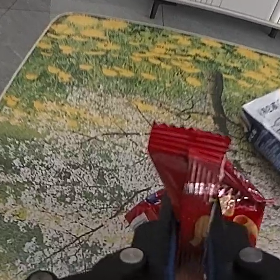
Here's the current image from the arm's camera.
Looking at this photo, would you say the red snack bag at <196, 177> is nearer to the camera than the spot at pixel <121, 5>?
yes
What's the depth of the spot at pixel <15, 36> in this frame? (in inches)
Roughly 43.9 in from the viewpoint.
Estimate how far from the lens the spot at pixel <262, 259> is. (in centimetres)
Depth: 7.0 cm.
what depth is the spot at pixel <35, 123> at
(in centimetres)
Maybe 23.7 cm.
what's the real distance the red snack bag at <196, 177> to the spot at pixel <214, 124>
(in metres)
That's roughly 0.189 m.
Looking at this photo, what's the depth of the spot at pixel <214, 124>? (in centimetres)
Maybe 27.3 cm.
